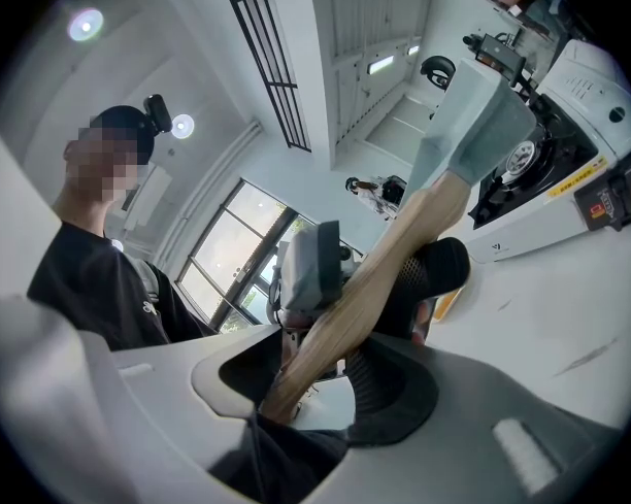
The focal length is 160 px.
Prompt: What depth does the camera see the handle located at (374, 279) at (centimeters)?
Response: About 8.0 cm.

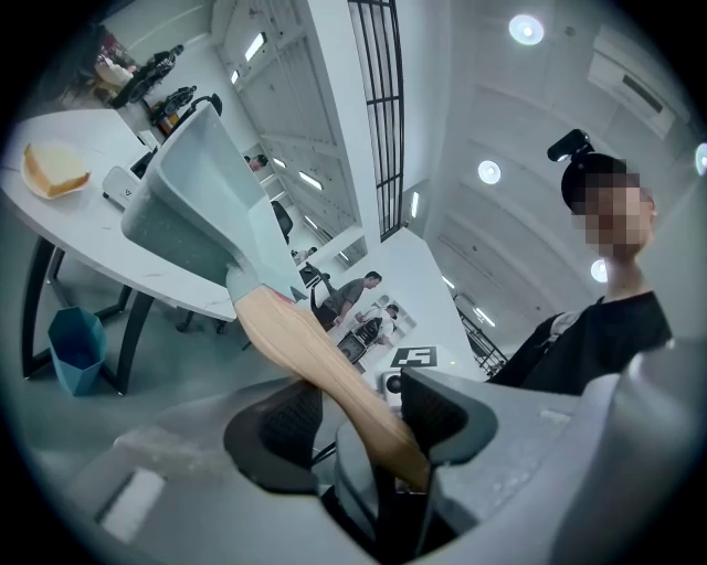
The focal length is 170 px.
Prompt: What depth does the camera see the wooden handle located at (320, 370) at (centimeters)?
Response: About 7.1 cm.

